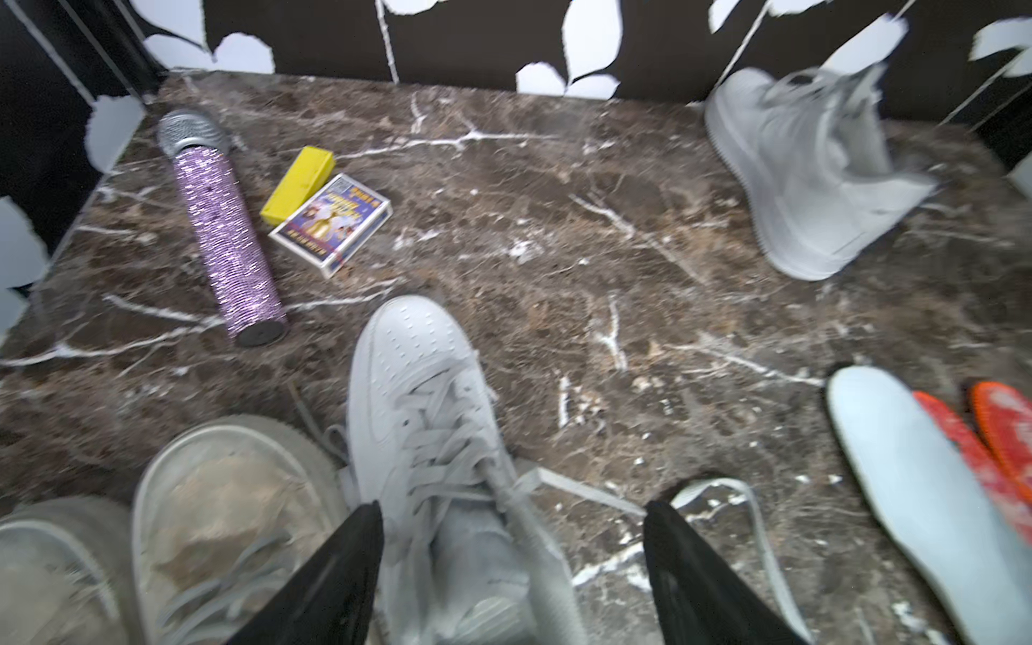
Before the grasp: does the box at (345, 211) fit within a 20 centimetres grip aperture?
Yep
What is the Euclidean distance between the mic at (191, 137) and the shoe at (797, 137)?
Approximately 56.3 centimetres
How far does the camera sit from the mic at (191, 137)?
Approximately 32.1 centimetres
